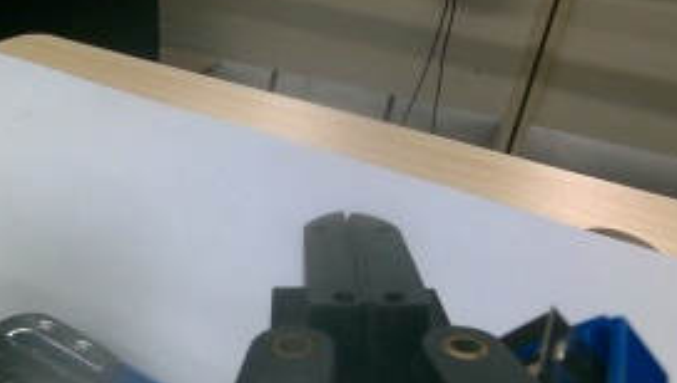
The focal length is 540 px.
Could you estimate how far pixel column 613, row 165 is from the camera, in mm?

1363 millimeters

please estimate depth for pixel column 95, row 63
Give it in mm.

470 millimeters

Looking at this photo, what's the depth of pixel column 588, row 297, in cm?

24.5 centimeters

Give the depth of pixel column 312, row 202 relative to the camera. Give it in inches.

11.3 inches

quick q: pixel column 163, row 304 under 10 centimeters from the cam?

Nope

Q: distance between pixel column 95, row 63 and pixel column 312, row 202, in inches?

11.7 inches

